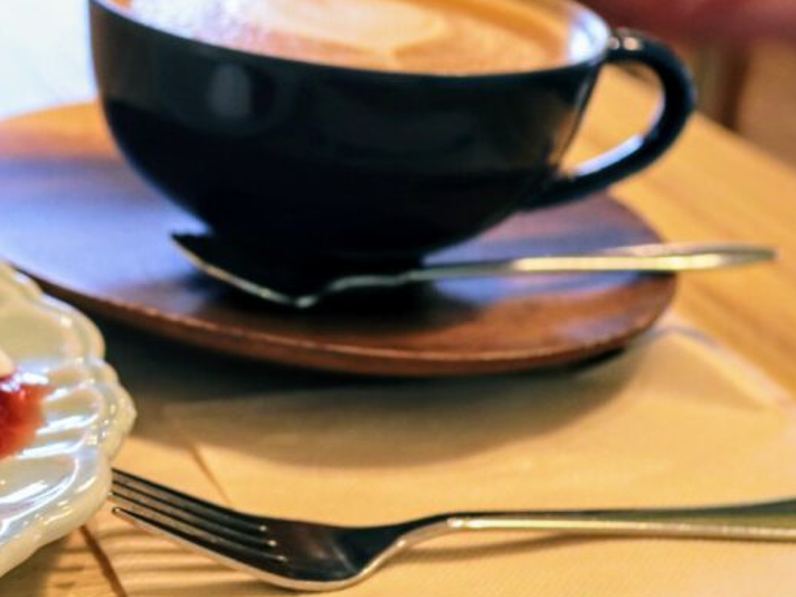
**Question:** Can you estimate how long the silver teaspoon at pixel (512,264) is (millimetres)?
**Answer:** roughly 122 mm

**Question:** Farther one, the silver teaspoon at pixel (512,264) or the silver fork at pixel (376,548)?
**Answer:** the silver teaspoon

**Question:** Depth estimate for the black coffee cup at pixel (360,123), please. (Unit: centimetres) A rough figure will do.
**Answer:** roughly 51 cm

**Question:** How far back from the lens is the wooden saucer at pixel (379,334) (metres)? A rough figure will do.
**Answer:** roughly 0.52 m

